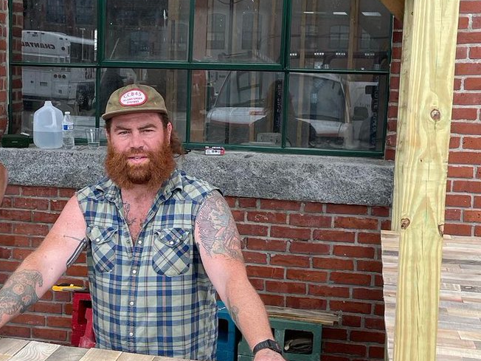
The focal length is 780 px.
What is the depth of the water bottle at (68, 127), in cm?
564.8
